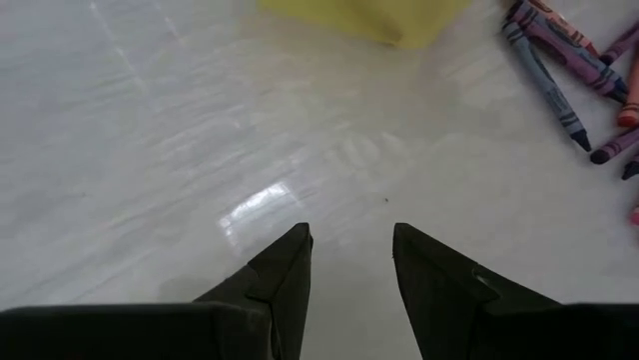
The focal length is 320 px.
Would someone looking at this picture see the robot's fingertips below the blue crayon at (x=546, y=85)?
yes

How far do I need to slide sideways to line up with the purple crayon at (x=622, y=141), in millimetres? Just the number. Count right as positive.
+176

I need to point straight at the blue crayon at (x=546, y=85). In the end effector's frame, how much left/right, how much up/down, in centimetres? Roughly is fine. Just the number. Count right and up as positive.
+13, +4

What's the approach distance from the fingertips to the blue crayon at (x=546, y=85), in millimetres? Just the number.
114

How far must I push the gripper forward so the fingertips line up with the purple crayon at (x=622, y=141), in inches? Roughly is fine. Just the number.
4

